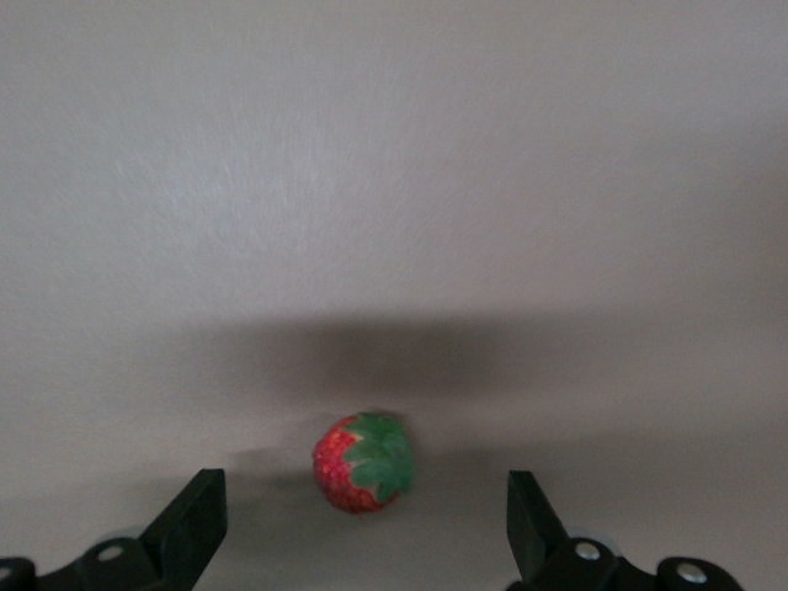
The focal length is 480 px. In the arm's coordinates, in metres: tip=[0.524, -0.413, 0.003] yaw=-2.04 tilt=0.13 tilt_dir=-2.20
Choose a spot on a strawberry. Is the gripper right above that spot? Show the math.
Strawberry: at (362, 461)
Going straight down, the gripper lands at: (367, 481)
Error right in the picture ≈ -0.002 m
Error up in the picture ≈ 0.008 m
Picture right, in the arm's axes = (cos(yaw), sin(yaw)) = (cos(-2.04), sin(-2.04)) = (-0.452, -0.892)
Picture up, in the arm's axes = (-sin(yaw), cos(yaw)) = (0.892, -0.452)
Move = error right * picture right + error up * picture up = -0.002 * (-0.452, -0.892) + 0.008 * (0.892, -0.452) = (0.008, -0.002) m
Goal = tip + move = (0.524, -0.413) + (0.008, -0.002) = (0.532, -0.415) m
Distance to move = sqrt(0.008^2 + (-0.002)^2) = 0.008 m
Lined up (within 0.02 m)? 0.008 < 0.02, so yes
